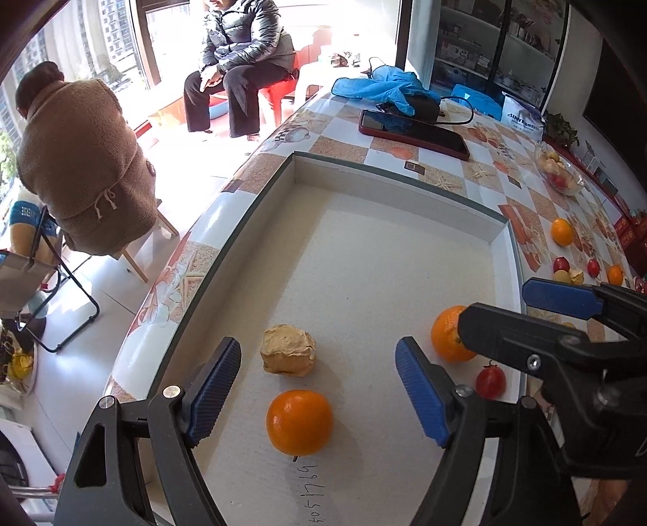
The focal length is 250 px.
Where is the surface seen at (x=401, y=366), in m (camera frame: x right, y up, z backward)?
(0.039, -0.042, -0.105)

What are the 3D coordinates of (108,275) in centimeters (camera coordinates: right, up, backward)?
(-89.9, 0.5, -79.1)

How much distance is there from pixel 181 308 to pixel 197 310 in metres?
0.042

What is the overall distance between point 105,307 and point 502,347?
1.130 m

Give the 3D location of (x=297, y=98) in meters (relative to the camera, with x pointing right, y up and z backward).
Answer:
(-0.100, 0.865, -0.980)

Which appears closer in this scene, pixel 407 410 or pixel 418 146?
pixel 407 410

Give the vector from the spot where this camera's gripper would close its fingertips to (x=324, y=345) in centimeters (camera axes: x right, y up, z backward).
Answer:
(0.4, -0.8, -2.0)

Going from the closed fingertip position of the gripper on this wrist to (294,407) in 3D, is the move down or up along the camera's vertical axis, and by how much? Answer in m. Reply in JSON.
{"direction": "down", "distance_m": 0.026}

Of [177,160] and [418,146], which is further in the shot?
[177,160]

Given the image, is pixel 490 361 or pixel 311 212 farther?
pixel 311 212

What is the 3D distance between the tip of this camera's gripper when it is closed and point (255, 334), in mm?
46

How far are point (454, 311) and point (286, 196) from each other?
16.1 centimetres

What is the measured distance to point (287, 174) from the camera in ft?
0.649

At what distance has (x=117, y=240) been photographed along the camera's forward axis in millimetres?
601

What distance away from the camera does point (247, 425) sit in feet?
0.404

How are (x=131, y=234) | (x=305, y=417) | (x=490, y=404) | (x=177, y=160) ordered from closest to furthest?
(x=490, y=404), (x=305, y=417), (x=131, y=234), (x=177, y=160)

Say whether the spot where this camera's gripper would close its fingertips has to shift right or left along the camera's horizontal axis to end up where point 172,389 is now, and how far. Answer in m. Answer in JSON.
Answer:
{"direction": "left", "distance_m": 0.050}

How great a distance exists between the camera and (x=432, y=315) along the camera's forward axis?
16.2cm

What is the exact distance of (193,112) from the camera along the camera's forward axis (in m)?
1.049

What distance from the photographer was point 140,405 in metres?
0.063

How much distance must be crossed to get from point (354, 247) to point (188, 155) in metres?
1.436

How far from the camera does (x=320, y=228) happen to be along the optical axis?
198mm

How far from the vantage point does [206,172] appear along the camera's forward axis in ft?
3.557

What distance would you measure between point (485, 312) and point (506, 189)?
283mm

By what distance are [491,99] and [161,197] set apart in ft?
6.341

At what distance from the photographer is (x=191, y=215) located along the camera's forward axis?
943mm

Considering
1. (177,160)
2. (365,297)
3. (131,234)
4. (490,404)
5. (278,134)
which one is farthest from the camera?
(177,160)
